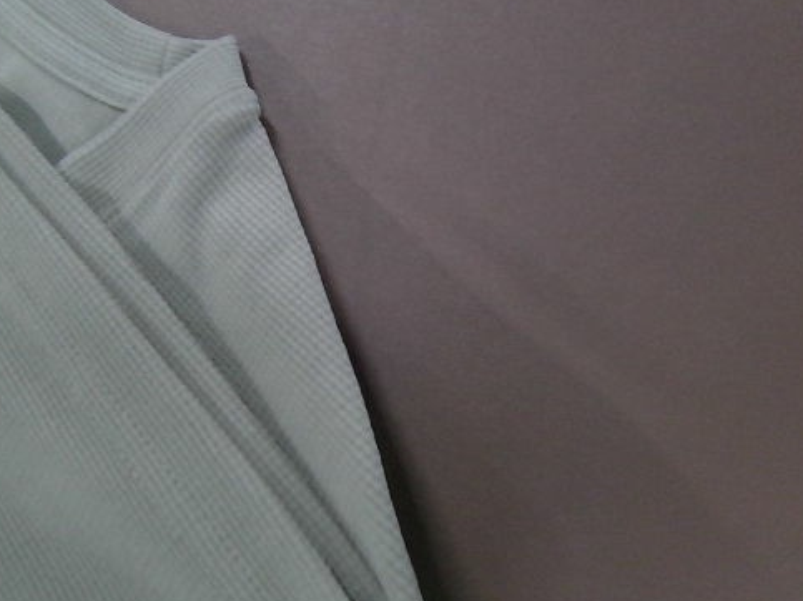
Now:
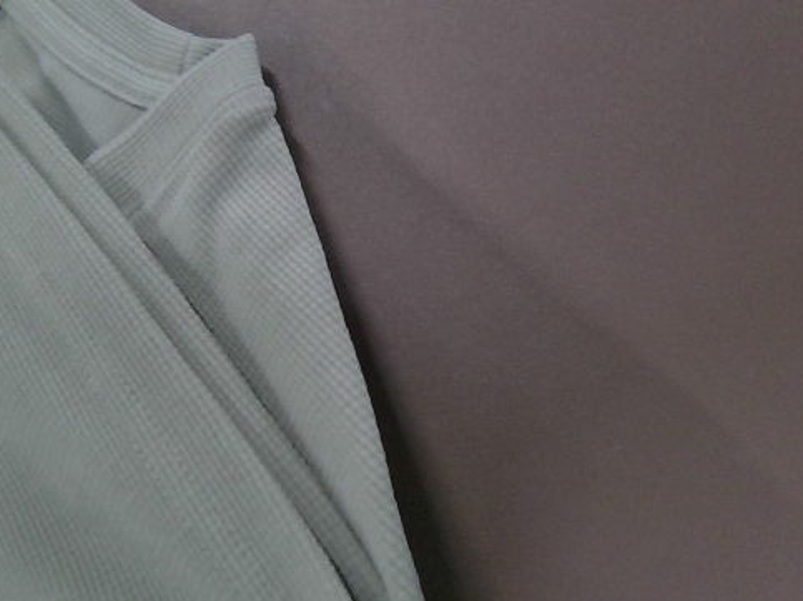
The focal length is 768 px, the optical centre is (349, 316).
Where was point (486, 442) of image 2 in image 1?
[605, 499]
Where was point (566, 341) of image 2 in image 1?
[691, 388]
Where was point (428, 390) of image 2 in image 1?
[539, 442]
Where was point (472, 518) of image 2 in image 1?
[591, 583]
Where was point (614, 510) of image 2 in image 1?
[749, 574]
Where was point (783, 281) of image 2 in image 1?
out of view
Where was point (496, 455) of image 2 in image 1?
[616, 513]
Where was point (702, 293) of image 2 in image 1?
out of view
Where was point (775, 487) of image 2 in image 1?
out of view
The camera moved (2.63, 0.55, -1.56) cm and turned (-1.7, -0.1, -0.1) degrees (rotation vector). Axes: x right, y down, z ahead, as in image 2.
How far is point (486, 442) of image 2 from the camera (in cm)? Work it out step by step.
Same point in image 1: (605, 499)
Lens distortion: small
Without the rotation = (605, 499) rotated by (1.7, 0.1, 0.1) degrees = (604, 476)
Parallax in x = 604 - 486 = 118 px
Pixels from centre = 604 - 349 = 255 px
Depth = (focal length * move right - pixels from centre * move ahead) / parallax = (768 * 2.63 - 255 * (-1.56)) / 118 = (2019.84 - (-397.8)) / 118 = 2417.64 / 118 = 20.5 cm
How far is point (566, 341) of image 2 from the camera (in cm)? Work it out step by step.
Same point in image 1: (691, 388)
Lens distortion: small
Without the rotation = (691, 388) rotated by (1.7, 0.1, 0.1) degrees = (692, 366)
Parallax in x = 692 - 566 = 126 px
Pixels from centre = 692 - 349 = 343 px
Depth = (focal length * move right - pixels from centre * move ahead) / parallax = (768 * 2.63 - 343 * (-1.56)) / 126 = (2019.84 - (-535.08)) / 126 = 2554.92 / 126 = 20.3 cm
